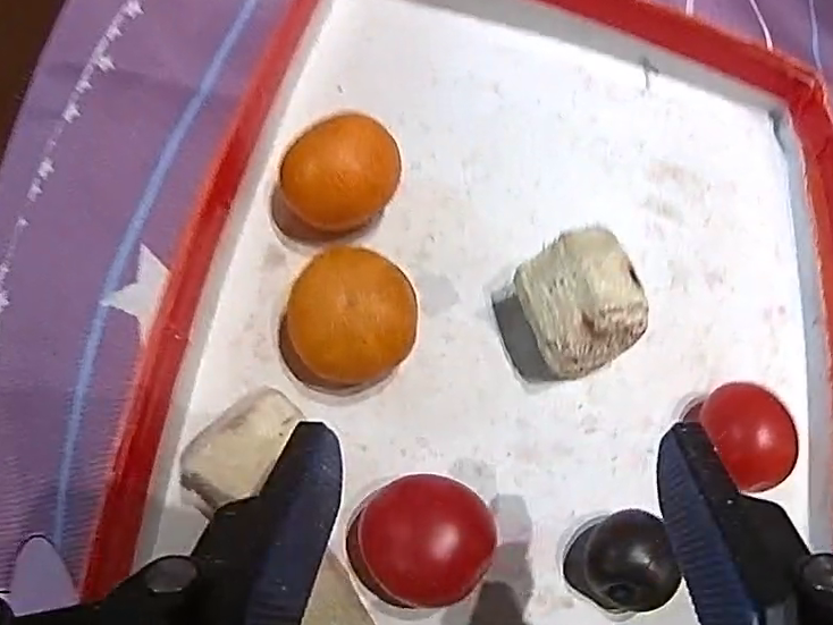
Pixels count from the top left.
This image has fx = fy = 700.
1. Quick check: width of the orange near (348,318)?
3.3 centimetres.
